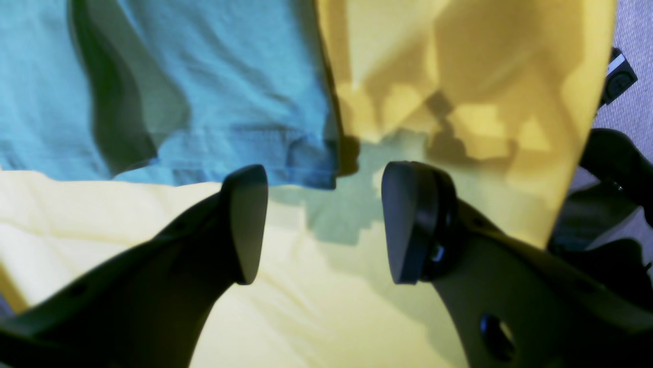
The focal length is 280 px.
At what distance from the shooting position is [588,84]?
100 mm

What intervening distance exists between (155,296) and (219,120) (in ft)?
0.334

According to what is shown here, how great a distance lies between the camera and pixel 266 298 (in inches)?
8.61

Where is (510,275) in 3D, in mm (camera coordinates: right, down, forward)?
(40, 20, 62)

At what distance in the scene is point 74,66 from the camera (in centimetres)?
15.1

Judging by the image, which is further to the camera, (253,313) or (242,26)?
(253,313)

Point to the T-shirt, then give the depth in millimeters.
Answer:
[203,76], 135 millimeters

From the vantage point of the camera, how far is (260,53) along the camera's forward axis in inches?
4.82

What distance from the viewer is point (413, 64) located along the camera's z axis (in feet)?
0.360

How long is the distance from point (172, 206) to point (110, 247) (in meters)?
0.110

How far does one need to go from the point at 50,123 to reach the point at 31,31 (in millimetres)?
56

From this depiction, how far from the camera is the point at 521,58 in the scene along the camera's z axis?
10.0cm

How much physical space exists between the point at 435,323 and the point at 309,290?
8.9cm

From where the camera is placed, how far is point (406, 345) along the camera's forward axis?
0.207 meters

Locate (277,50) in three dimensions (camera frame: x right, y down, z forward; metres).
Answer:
(-0.024, -0.059, 0.119)

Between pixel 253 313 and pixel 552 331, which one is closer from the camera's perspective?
pixel 552 331

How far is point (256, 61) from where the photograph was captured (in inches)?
4.91

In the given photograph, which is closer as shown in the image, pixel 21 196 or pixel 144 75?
pixel 144 75
